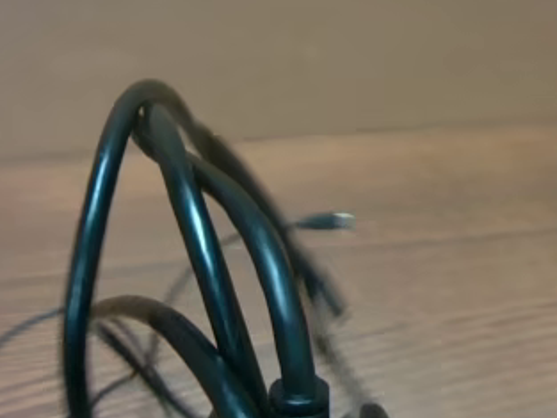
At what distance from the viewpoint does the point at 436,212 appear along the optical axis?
0.569 m

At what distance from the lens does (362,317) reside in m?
0.484

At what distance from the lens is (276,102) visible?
2.047ft

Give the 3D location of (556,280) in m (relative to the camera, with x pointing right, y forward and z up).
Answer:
(0.255, 0.509, -0.065)

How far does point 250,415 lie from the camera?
79mm

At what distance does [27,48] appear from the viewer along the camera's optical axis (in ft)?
1.793

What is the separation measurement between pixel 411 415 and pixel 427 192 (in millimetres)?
245

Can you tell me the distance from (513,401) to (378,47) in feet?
1.197

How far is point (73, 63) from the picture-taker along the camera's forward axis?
562mm

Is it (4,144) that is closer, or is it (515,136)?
(4,144)

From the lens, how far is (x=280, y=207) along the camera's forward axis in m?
0.575

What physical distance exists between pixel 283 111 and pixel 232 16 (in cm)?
12.2

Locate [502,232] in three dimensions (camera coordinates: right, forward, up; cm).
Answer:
(22.0, 55.0, -2.3)

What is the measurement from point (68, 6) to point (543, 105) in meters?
0.534

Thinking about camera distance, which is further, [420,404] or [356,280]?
[356,280]

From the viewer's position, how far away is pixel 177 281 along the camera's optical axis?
20.14 inches

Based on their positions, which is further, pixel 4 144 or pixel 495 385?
pixel 4 144

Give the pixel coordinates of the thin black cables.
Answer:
(141, 100)
